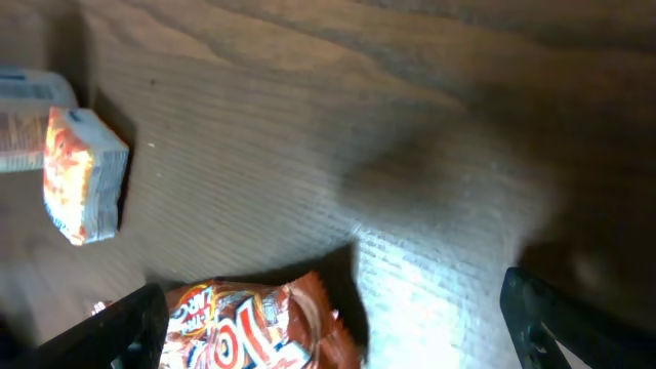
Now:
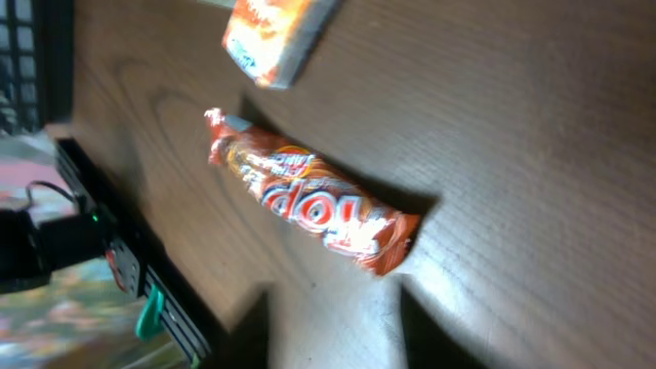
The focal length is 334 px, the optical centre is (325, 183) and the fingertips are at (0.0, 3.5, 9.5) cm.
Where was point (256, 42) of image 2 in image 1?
[59, 207]
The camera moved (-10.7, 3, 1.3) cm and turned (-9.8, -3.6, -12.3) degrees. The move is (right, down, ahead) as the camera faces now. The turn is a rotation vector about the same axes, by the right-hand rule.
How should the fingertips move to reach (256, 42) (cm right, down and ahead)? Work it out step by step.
Match in image 1: (59, 207)
Lens distortion: small
Without the rotation = (59, 207) rotated by (9.8, 3.6, 12.3) degrees = (95, 97)
Shift in x = 95 - 256 = -161 px
Pixels from centre = 95 - 325 = -230 px
Depth = (focal length · move right - pixels from centre · move ahead) / shift = (334 · (-10.7) - (-230) · 1.3) / (-161) = (-3573.8 - (-299)) / (-161) = -3274.8 / (-161) = 20.3 cm
Right of the camera = (x - centre x) · depth / focal length = (256 - 325) · 20.3 / 334 = -4.2 cm
Down from the camera = (y - centre y) · depth / focal length = (42 - 183) · 20.3 / 334 = -8.6 cm
Offset = (right, down, depth) - fingertips = (-4.2, -8.6, 20.3) - (0.0, 3.5, 9.5) = (-4.2, -12.1, 10.8) cm
Between the fingers? no
